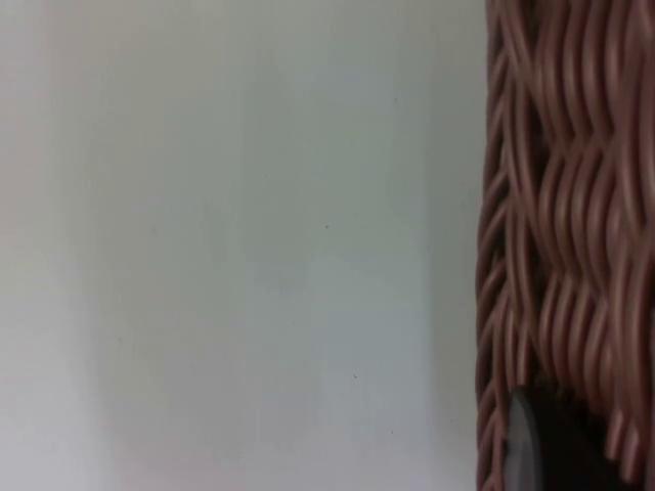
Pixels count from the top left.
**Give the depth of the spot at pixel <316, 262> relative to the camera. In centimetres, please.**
Somewhere near 26.1 cm.

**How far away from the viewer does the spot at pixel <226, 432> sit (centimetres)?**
Roughly 25.2 cm from the viewpoint.

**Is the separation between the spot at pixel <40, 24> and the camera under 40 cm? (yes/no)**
yes

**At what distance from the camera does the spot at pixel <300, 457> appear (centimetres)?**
Approximately 26.6 cm.

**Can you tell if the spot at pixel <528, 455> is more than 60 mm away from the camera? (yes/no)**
yes

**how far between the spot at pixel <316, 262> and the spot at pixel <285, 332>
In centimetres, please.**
Somewhere around 3.2 cm.

